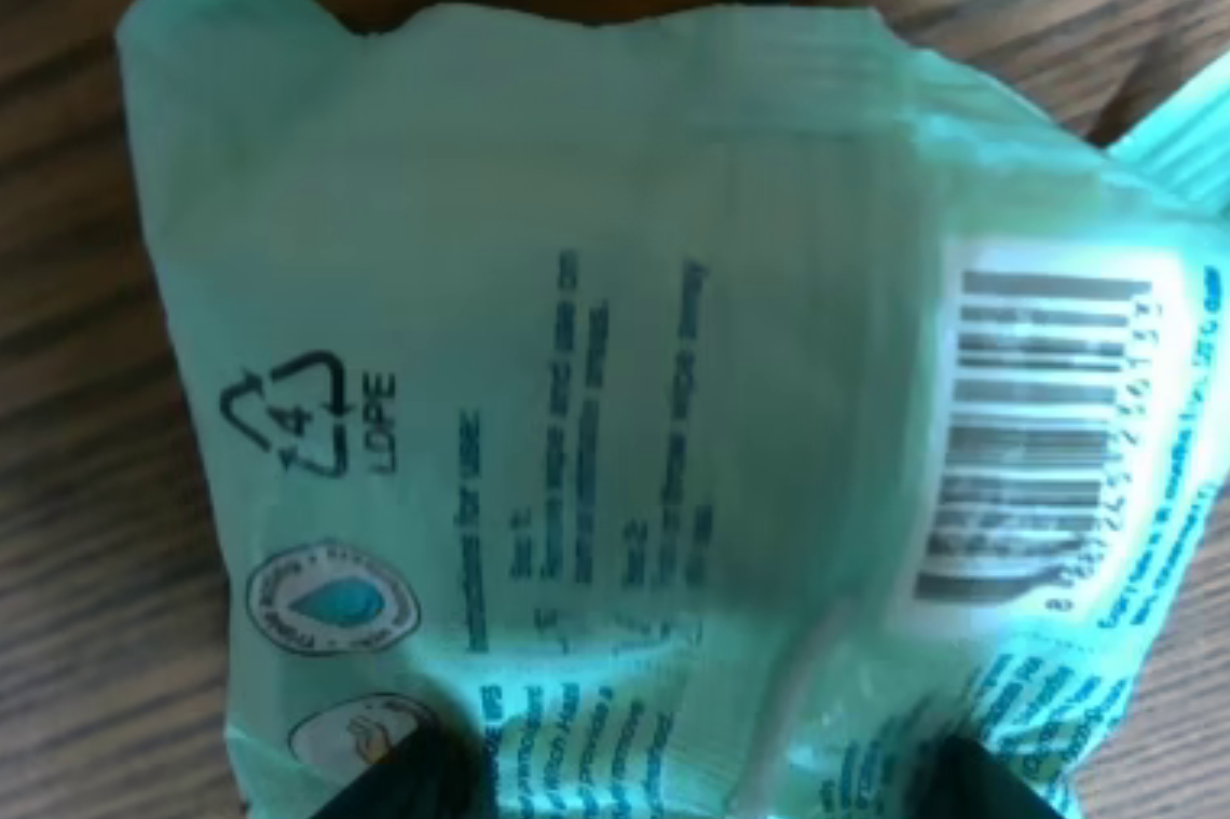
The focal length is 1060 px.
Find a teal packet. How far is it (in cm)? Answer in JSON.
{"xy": [733, 370], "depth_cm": 6.7}
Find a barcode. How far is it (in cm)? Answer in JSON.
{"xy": [1050, 386], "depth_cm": 6.8}
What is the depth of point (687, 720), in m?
0.082
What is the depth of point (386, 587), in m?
0.075
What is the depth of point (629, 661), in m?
0.079
